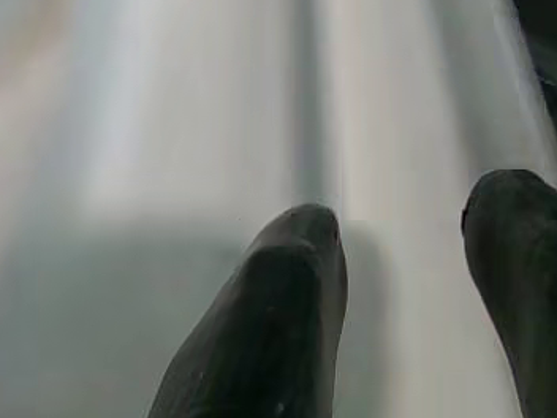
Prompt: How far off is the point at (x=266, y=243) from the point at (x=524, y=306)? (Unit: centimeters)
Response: 3.3 cm

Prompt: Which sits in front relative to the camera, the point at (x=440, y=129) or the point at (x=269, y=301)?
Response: The point at (x=269, y=301)

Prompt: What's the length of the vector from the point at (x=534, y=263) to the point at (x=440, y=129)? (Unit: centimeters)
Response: 7.4 cm

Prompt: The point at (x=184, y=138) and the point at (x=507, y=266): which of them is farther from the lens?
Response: The point at (x=184, y=138)

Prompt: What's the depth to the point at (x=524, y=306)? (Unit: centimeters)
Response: 7.2 cm

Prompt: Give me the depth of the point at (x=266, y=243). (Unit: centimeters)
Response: 8.5 cm

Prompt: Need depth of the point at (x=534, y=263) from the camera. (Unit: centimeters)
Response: 7.2 cm

